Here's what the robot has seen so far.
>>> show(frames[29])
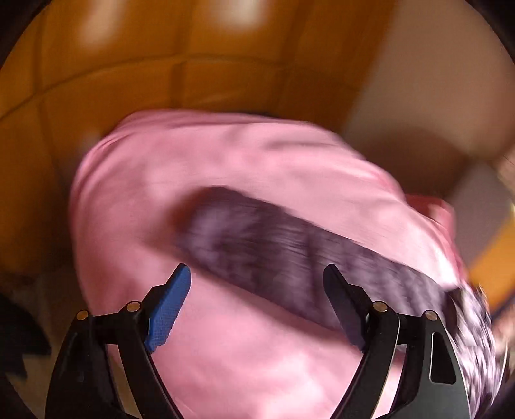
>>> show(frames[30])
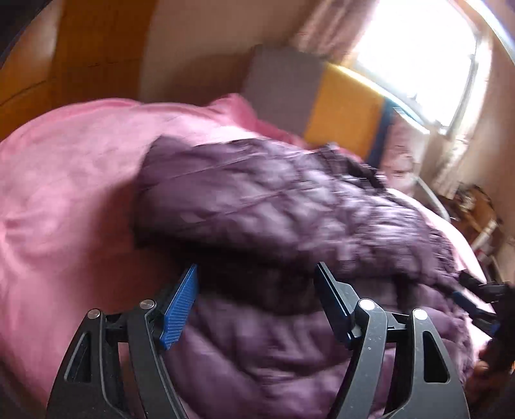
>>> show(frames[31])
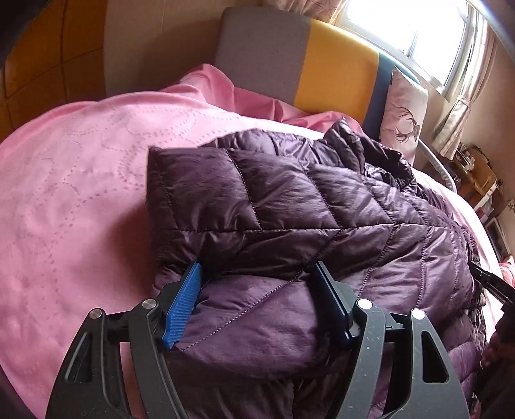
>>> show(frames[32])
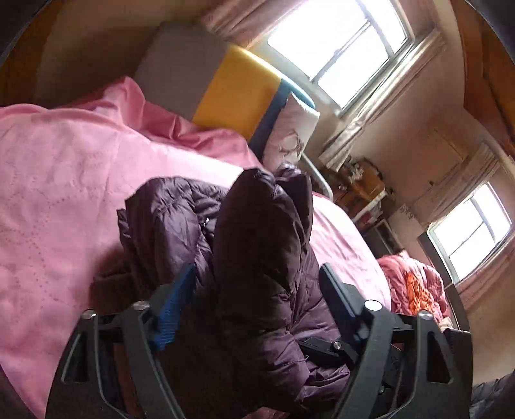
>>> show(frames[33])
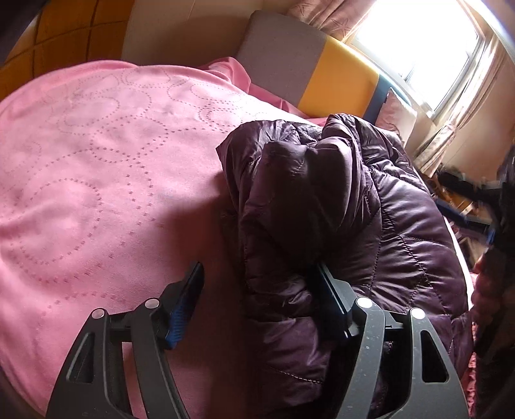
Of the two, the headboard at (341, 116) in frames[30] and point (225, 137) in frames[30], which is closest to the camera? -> Point (225, 137) in frames[30].
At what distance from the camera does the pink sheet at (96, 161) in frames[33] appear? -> Around 15.3 cm.
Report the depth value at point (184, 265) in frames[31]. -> Around 10.6 cm.
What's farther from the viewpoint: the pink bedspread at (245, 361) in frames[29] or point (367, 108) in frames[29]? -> Point (367, 108) in frames[29].
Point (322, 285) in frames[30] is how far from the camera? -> Around 9.7 cm.
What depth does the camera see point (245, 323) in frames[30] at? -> Around 11.6 cm.
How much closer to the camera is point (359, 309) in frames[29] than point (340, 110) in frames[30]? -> 78.6 cm.
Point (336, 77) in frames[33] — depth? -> Around 77.6 cm.
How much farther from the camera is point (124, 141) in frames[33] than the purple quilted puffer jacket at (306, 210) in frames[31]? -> 6.1 cm.
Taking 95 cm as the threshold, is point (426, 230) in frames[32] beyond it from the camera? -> Yes.
